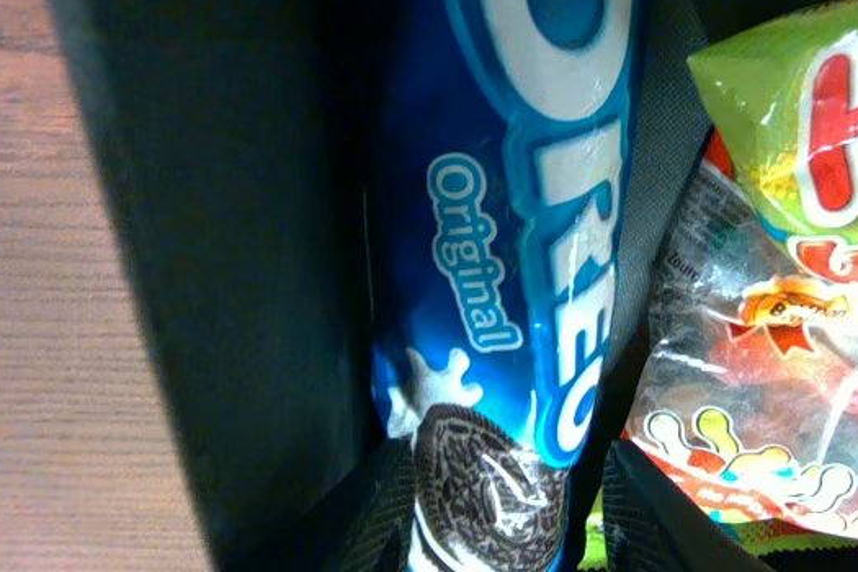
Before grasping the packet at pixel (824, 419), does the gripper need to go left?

no

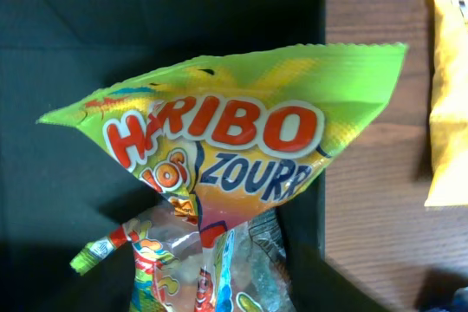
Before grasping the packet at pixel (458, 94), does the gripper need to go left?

no

